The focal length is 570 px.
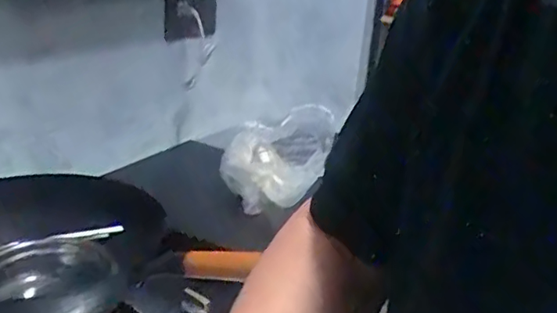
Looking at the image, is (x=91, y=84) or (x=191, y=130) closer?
(x=91, y=84)

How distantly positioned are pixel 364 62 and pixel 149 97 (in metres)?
0.57

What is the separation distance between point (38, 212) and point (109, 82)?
0.37m

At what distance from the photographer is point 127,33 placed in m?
1.07

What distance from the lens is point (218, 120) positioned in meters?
1.45

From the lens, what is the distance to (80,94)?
1.05 meters

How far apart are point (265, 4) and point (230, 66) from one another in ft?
0.62

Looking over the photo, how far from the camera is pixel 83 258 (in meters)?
0.74

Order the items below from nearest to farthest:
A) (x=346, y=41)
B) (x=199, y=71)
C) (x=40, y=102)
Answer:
(x=40, y=102)
(x=199, y=71)
(x=346, y=41)

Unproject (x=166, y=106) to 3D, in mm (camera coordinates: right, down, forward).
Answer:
(-261, -117, 1314)

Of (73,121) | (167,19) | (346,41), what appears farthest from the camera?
(346,41)

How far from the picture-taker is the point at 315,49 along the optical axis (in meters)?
1.57

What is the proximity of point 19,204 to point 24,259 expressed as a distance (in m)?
0.10

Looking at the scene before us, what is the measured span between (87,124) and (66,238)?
409 millimetres

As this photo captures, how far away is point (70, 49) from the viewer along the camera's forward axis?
0.94m

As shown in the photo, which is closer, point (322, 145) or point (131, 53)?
point (322, 145)

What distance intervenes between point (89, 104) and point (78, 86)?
56 mm

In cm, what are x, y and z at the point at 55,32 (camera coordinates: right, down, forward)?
(-34.5, -19.2, 87.7)

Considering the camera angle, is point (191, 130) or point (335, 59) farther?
point (335, 59)

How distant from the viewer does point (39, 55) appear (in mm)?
897

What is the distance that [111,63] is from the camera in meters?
1.08

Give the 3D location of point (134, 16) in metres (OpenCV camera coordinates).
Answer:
(-0.269, -0.262, 1.061)

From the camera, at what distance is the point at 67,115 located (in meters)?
1.04
